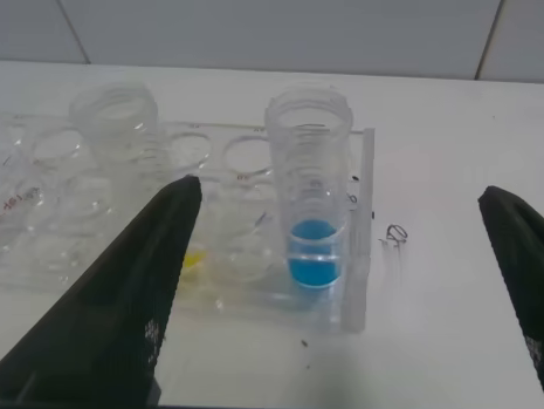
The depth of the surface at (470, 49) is 32.6 centimeters.
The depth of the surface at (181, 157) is 31.3 centimeters.
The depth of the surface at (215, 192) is 27.7 centimeters.
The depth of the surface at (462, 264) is 21.9 centimeters.
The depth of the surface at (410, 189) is 26.3 centimeters.
